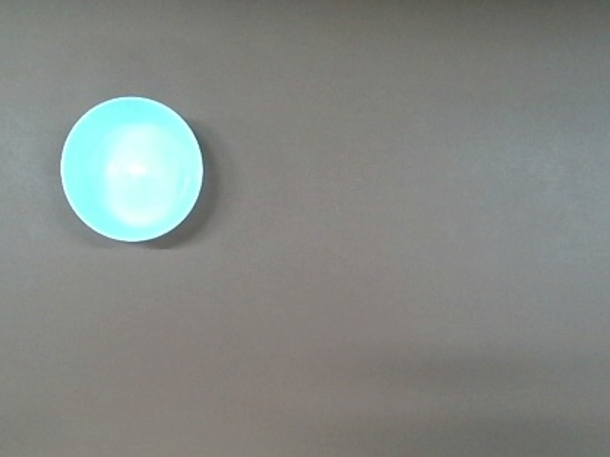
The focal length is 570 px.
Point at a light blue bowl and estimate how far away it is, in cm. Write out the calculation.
Position in the image: (130, 161)
Endpoints: (131, 98), (131, 241)
Span in pixels = 241 - 98 = 143 px
Real span ≈ 12.1 cm
Depth = focal length * real span / span in pixels = 570 * 12.1 / 143 = 48.2 cm
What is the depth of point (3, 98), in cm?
51.3
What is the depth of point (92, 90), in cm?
51.2
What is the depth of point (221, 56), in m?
0.51
